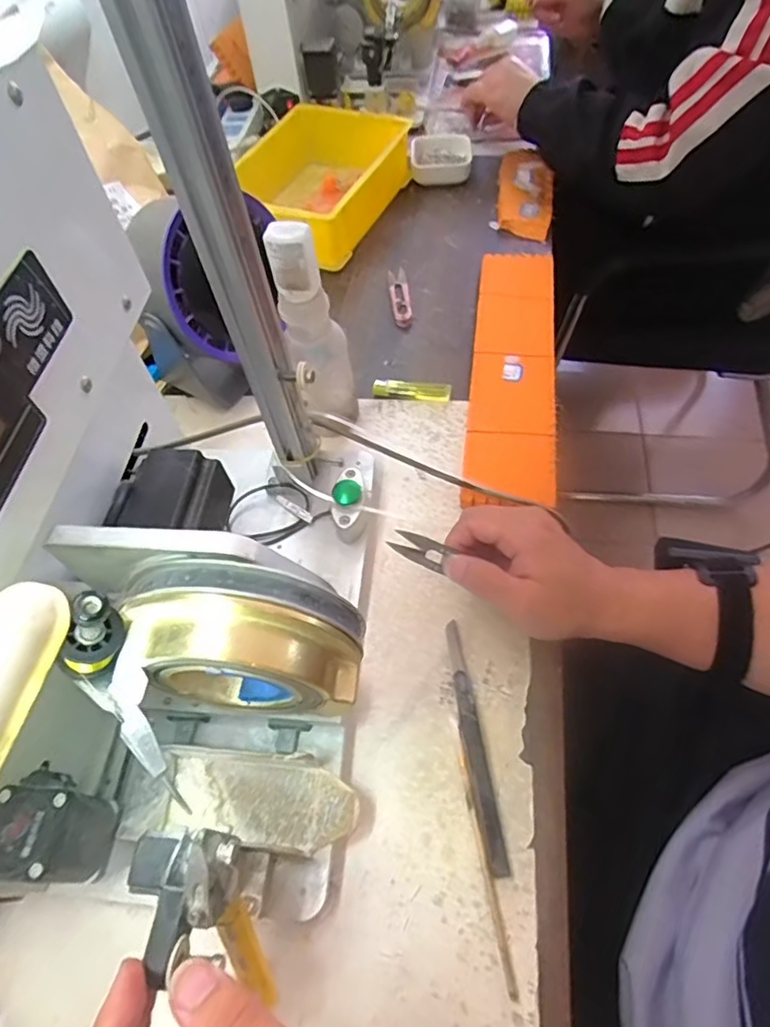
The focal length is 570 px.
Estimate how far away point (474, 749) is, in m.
0.392
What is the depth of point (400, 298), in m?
0.651
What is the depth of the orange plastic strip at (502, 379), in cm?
56.9
